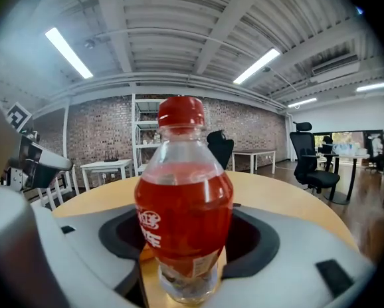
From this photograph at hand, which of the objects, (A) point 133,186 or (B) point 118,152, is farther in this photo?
(B) point 118,152

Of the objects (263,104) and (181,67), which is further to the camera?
(263,104)

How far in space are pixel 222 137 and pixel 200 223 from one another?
3.510 ft

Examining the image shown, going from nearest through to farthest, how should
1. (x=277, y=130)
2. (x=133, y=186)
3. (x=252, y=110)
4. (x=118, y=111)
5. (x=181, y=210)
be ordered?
(x=181, y=210) < (x=133, y=186) < (x=118, y=111) < (x=252, y=110) < (x=277, y=130)

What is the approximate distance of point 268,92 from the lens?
2995mm

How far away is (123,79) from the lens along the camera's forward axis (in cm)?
163.1

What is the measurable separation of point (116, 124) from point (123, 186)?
2.236 m

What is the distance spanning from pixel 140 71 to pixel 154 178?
302.5 centimetres

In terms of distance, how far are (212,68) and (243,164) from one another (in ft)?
9.652

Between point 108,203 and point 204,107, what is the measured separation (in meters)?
2.884

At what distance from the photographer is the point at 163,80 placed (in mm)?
1958

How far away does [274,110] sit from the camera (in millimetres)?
3593

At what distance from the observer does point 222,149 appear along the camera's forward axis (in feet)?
3.500

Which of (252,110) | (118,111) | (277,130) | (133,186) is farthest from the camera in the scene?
(277,130)

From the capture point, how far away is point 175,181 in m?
0.071

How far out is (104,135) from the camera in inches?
74.94

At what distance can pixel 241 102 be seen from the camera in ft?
9.726

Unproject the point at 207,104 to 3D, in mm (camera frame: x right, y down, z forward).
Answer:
(451, -1393, 2691)

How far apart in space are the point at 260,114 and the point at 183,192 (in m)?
4.519

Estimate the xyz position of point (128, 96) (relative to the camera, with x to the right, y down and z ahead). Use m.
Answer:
(-1.564, -1.453, 2.046)

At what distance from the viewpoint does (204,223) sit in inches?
2.73

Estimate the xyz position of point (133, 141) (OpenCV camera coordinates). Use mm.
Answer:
(-985, -215, 1533)

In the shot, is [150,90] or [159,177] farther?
[150,90]
